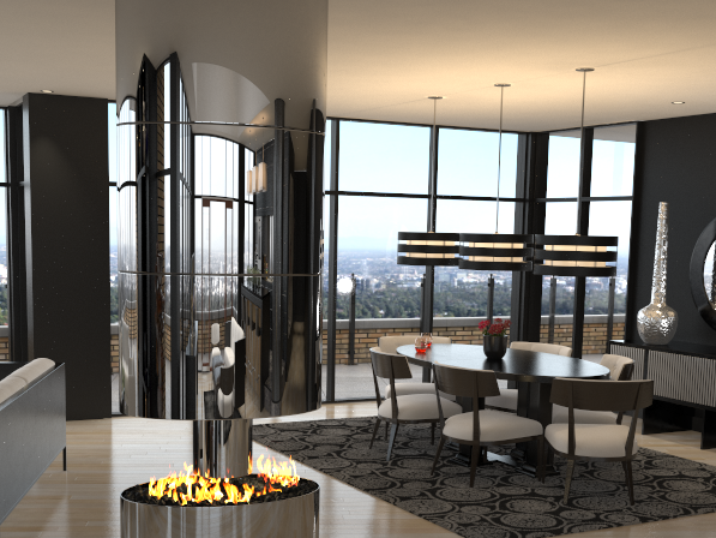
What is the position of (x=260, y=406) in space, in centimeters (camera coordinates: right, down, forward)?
(-40, 57, 436)

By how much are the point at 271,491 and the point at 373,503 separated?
77.6 inches

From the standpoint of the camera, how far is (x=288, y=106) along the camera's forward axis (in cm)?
438

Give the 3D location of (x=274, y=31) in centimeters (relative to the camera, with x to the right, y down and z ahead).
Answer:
(-33, -93, 433)

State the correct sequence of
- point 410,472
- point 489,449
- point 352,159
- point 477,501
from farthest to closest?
1. point 352,159
2. point 489,449
3. point 410,472
4. point 477,501

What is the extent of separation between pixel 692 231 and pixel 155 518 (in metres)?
6.43

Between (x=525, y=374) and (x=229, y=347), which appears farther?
(x=525, y=374)

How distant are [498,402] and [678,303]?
2.29 metres

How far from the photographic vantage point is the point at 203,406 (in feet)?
14.0

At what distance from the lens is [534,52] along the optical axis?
6.40 meters

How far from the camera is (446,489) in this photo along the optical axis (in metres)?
6.80

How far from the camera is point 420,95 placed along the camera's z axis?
849 cm

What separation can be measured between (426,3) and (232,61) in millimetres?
1261

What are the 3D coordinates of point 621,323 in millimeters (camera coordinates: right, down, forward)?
(2514, 523, 10092)

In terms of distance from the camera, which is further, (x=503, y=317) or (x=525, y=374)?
(x=503, y=317)

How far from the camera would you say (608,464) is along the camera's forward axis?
25.3 ft

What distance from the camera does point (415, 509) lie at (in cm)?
627

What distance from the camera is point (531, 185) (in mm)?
11205

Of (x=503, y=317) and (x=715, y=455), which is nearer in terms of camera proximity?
(x=715, y=455)

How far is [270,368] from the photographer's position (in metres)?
4.38

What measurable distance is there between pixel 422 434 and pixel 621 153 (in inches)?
136

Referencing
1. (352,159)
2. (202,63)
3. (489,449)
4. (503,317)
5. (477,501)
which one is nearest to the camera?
(202,63)

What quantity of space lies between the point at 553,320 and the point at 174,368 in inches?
286
